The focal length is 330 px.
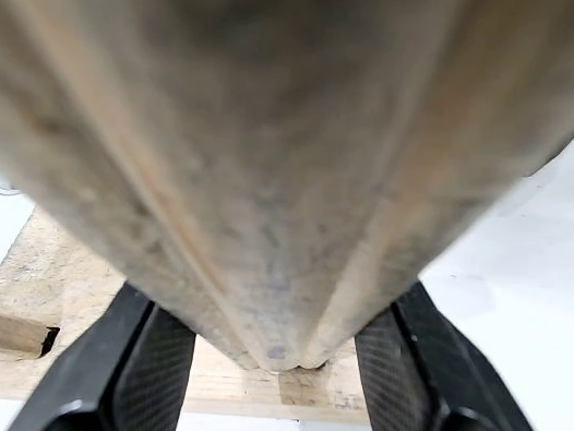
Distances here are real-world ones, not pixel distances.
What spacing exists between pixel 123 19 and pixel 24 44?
1.2 cm

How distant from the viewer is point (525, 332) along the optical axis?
0.149 m

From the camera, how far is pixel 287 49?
0.132 ft

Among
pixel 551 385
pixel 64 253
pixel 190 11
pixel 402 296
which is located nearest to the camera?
pixel 190 11

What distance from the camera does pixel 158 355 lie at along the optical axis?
62mm

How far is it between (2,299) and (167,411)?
182 mm

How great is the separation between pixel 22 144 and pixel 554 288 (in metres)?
0.209

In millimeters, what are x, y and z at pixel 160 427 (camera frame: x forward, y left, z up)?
(63, 25, -43)

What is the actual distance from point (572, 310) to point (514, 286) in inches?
0.99

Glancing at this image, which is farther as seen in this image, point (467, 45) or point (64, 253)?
point (64, 253)

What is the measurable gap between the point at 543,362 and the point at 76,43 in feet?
0.621

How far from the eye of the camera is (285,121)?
0.043 metres

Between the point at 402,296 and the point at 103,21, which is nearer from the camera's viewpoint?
the point at 103,21

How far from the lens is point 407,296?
0.067 metres

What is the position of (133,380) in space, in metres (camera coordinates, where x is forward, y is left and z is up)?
(0.055, 0.027, -0.029)

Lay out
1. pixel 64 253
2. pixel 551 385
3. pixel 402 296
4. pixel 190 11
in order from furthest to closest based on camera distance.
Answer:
1. pixel 64 253
2. pixel 551 385
3. pixel 402 296
4. pixel 190 11

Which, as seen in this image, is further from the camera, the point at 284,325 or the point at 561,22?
the point at 284,325

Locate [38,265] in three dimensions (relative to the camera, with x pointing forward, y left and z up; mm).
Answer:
(198, 151, -31)

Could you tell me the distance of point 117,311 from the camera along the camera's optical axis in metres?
0.063

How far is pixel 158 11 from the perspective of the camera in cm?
3.7

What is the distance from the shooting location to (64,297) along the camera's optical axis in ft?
0.561

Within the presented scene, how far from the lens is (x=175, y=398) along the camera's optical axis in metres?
0.069

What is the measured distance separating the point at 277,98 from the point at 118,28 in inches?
0.74
